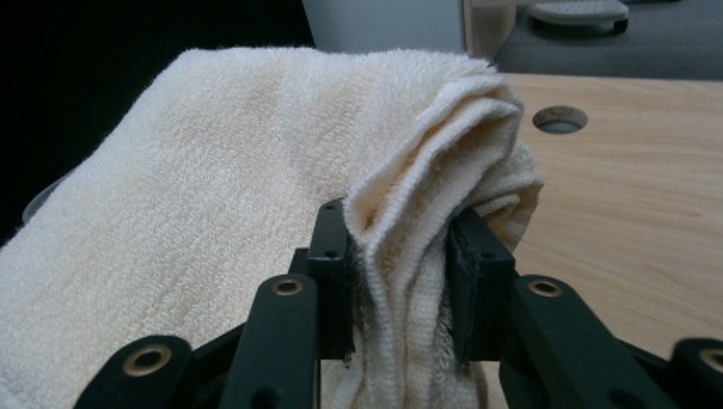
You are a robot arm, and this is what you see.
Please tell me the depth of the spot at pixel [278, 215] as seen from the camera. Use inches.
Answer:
4
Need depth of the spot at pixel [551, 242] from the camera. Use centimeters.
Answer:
27
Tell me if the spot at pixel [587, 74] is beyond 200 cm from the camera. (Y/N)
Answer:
N.
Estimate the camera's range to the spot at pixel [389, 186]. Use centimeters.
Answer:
8
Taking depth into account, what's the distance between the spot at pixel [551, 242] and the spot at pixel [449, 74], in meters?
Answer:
0.23
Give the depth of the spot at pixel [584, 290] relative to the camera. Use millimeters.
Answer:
241
